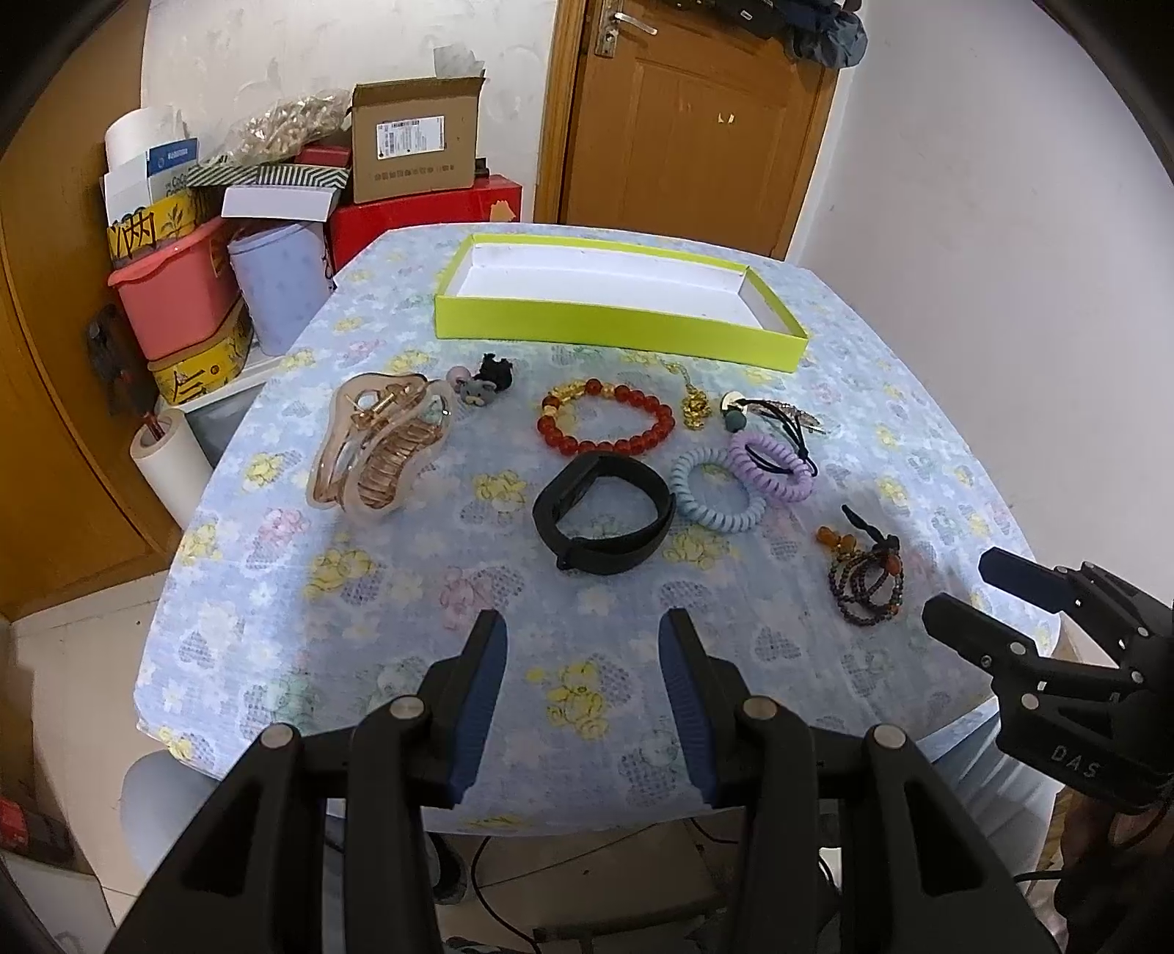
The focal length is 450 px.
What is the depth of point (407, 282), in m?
0.355
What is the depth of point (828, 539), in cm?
21.2
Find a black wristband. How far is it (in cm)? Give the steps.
Position in the image: (613, 555)
Endpoints: (559, 472), (645, 558)
Apparent size = sqrt((645 - 559)^2 + (558 - 472)^2) = 122 px
Real size ≈ 5.3 cm
Depth = focal length * real size / apparent size = 450 * 5.3 / 122 = 19.5 cm
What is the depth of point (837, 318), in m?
0.431
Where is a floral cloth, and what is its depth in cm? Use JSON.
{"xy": [303, 617], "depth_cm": 15.6}
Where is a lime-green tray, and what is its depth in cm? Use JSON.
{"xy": [503, 286], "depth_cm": 35.6}
